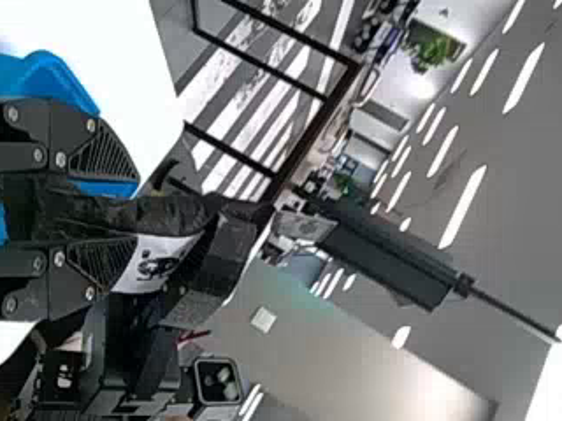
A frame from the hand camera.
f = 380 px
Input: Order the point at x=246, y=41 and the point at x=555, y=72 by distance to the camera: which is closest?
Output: Looks like the point at x=246, y=41.
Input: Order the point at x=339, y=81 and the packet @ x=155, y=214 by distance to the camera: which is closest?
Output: Looks like the packet @ x=155, y=214.
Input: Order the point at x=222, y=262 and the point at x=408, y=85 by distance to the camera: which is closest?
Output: Looks like the point at x=222, y=262.
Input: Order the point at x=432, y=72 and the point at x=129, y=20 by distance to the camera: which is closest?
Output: Looks like the point at x=129, y=20.
